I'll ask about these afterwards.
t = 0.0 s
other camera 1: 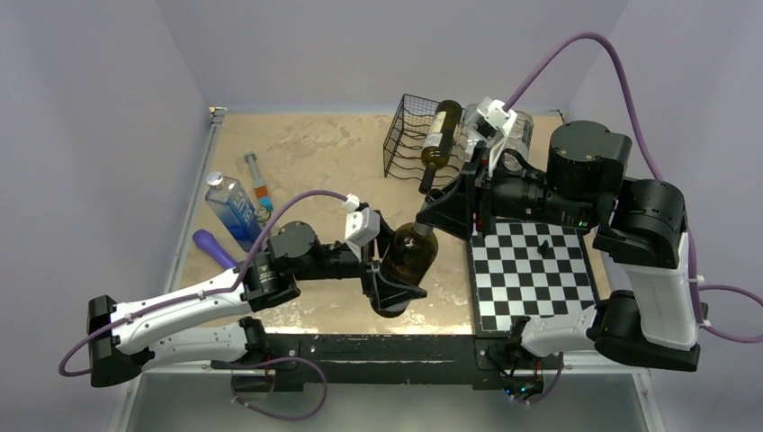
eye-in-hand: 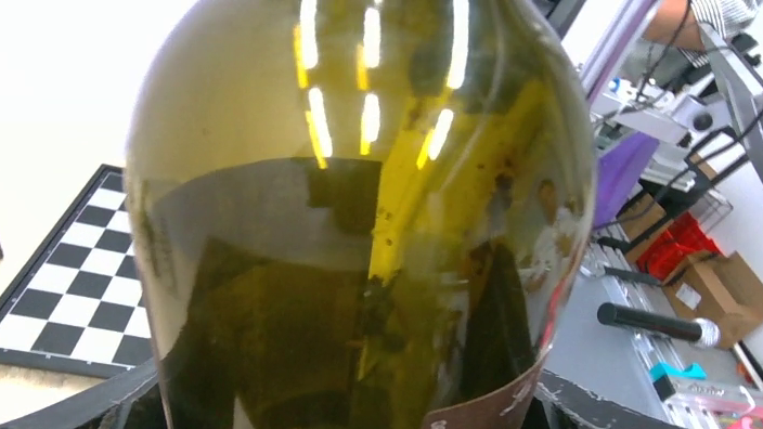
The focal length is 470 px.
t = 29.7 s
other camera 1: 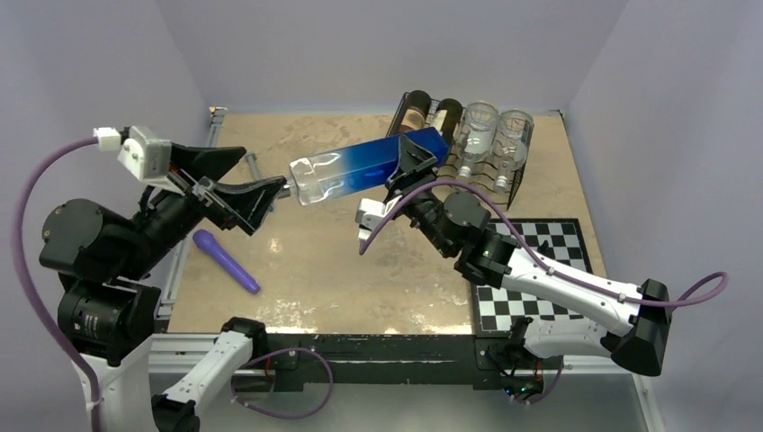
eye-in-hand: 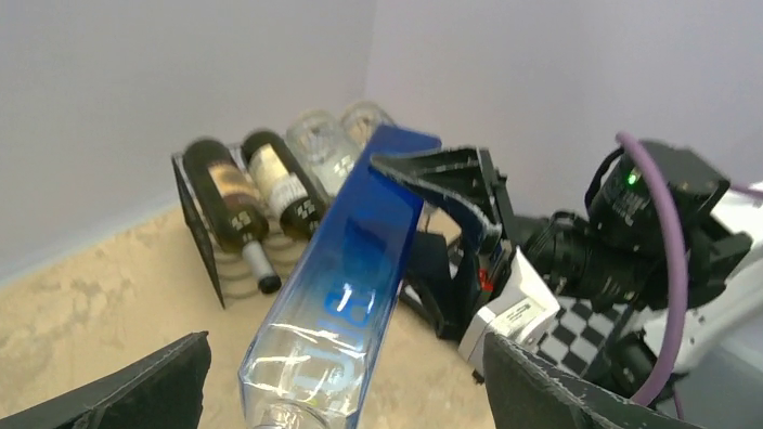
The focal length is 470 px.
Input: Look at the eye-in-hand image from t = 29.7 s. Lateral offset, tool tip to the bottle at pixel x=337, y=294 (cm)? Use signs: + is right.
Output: -1.0
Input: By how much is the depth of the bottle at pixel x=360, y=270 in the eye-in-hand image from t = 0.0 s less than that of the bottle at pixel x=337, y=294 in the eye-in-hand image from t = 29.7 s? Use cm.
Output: 19.8
